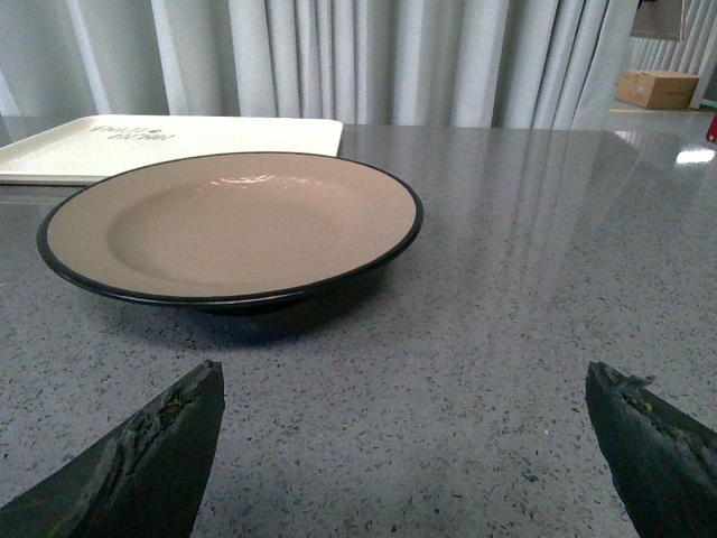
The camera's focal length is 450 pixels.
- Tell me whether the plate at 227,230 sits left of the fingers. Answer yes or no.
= Yes.
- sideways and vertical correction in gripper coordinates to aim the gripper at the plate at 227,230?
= Left 10.2 centimetres / down 6.2 centimetres.
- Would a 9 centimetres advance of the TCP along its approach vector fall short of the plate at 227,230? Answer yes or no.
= Yes.
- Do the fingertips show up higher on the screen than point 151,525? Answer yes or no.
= Yes.
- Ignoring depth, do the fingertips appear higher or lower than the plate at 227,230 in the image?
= Lower.
